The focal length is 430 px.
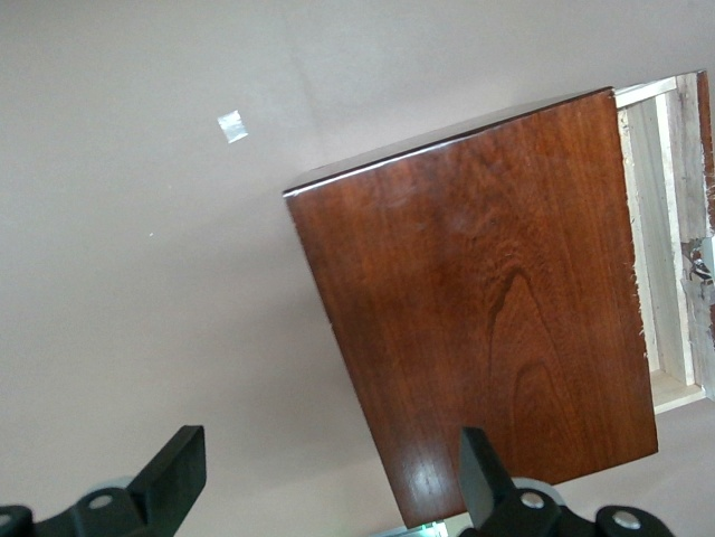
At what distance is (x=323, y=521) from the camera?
66.1cm

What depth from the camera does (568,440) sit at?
0.401m

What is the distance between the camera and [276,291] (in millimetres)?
552

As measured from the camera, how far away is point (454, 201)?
0.330 metres

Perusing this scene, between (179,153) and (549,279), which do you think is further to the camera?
(179,153)

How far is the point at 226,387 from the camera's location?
0.585 metres

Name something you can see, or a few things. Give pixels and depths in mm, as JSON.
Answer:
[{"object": "open drawer", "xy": [669, 223], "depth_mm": 398}]

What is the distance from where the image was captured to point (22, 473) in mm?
602

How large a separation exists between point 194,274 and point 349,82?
295 mm

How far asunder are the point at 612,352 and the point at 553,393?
0.203 ft

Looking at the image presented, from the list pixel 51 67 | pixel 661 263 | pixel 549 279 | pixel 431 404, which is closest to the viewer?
pixel 549 279

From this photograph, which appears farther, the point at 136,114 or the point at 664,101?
the point at 136,114

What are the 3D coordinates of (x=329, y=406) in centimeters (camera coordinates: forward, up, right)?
(60.5, -18.6, -4.5)

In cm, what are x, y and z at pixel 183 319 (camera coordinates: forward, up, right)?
(55.4, -5.9, -22.7)

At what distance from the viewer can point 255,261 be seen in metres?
0.539

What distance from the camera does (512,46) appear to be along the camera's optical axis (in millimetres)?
488

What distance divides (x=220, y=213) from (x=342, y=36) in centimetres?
24.4

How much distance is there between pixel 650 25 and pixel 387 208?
1.385ft
